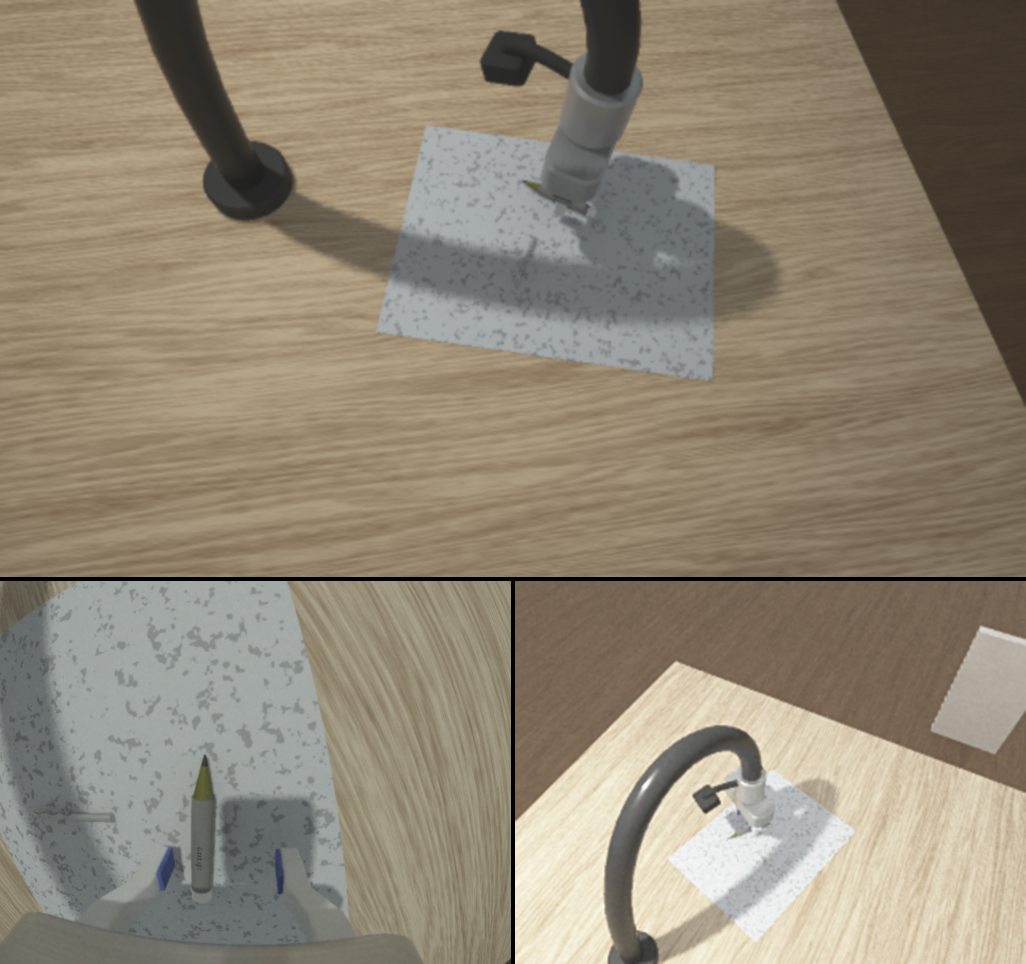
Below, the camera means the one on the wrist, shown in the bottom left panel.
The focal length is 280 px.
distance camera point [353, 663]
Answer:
130 mm
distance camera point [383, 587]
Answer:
118 mm
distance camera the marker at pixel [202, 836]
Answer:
140 mm
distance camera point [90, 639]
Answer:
124 mm
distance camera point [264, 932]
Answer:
174 mm
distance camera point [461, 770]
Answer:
145 mm
